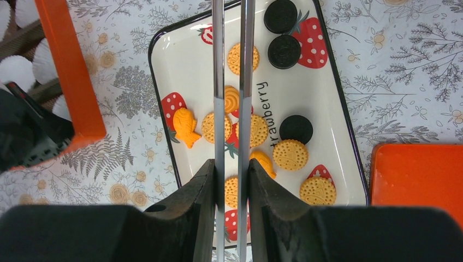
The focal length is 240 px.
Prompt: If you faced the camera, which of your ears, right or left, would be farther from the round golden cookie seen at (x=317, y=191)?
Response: right

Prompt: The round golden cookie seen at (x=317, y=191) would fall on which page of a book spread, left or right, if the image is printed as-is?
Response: right

